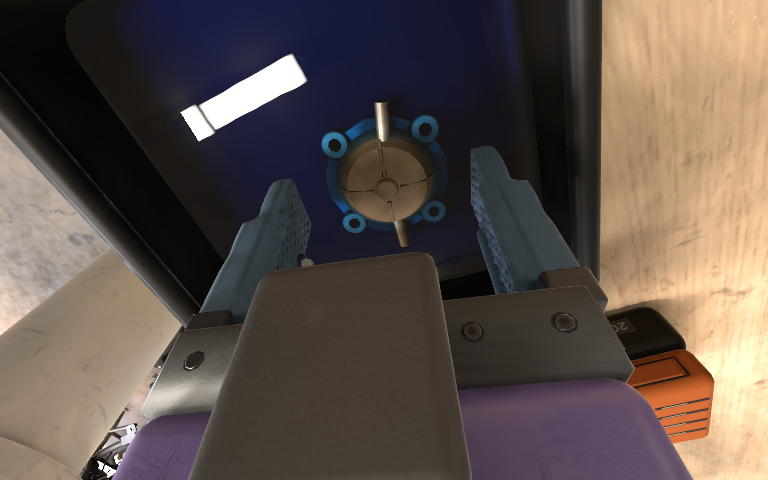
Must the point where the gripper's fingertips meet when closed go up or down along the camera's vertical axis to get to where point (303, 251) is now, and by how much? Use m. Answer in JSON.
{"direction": "down", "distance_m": 0.029}

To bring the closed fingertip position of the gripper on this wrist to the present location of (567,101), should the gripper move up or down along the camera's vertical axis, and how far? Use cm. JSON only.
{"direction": "up", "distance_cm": 2.5}

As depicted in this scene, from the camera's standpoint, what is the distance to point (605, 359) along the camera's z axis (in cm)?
5.9

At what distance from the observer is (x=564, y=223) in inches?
6.35

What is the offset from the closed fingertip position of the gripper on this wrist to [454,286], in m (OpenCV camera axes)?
(0.044, 0.053, 0.053)

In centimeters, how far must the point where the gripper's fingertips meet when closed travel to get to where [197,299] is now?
11.8

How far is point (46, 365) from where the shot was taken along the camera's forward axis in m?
0.255

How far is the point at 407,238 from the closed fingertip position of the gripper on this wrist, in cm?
4.9

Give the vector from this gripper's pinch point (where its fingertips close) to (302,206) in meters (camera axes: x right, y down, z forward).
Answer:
(-0.039, 0.008, 0.003)

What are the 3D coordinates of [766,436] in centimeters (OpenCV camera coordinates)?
(39.6, 20.4, 34.7)

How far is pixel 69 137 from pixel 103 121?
21 mm

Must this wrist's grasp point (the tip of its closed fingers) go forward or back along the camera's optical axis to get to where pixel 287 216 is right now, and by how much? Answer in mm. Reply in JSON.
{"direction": "back", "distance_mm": 24}

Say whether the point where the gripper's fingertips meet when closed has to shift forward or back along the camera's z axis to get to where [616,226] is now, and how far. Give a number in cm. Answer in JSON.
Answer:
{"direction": "forward", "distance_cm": 5.8}

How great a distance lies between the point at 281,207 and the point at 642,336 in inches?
9.76

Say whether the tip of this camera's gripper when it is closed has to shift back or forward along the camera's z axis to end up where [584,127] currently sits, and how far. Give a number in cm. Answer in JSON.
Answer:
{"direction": "back", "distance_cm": 3.8}

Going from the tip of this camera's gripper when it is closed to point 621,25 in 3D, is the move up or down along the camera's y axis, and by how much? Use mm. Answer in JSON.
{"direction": "up", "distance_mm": 77}

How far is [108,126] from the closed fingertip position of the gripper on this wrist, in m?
0.133

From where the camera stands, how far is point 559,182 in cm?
15.3

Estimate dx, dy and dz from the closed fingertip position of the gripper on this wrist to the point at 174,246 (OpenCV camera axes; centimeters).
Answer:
(-11.0, 2.7, 1.9)
